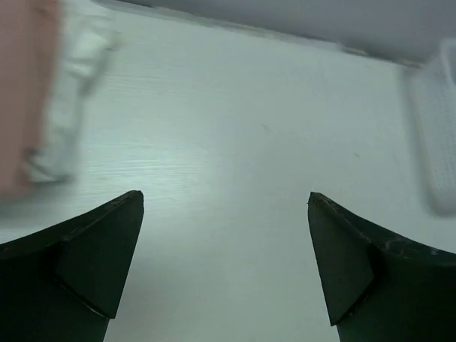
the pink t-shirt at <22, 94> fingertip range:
23.8 cm
